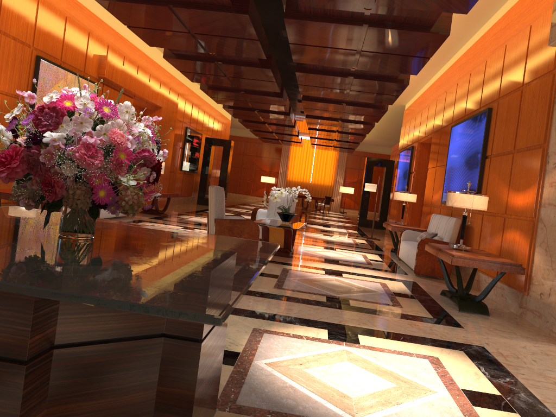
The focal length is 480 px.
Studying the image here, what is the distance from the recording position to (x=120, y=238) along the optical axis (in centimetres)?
215

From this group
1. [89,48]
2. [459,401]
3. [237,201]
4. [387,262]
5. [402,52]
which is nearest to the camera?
[459,401]

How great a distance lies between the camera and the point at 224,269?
1.74 m

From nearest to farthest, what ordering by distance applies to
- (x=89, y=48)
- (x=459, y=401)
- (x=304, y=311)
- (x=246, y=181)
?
(x=459, y=401) < (x=304, y=311) < (x=89, y=48) < (x=246, y=181)

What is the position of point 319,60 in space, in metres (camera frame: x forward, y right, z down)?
(8.21, 0.71, -2.20)

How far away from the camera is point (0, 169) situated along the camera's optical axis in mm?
1780

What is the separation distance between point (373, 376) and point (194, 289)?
194 cm

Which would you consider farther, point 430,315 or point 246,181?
point 246,181

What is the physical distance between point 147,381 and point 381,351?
2.15 meters

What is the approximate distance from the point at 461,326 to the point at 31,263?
4017 mm

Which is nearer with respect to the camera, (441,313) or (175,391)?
(175,391)

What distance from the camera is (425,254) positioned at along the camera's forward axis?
23.3 feet

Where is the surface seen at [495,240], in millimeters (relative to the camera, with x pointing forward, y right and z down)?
(6141, 2775, 651)

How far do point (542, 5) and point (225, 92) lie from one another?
8.10 m

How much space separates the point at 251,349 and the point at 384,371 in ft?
2.78

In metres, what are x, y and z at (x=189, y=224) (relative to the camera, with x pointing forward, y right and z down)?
(10.28, -1.90, 0.75)

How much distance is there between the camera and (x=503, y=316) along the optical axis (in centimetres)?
514

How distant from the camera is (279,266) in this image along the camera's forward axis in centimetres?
645

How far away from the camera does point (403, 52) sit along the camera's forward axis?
23.6 ft

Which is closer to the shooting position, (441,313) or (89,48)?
(441,313)

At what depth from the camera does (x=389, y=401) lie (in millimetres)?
2580

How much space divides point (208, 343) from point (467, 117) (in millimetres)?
7410

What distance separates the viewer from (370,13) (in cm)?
606
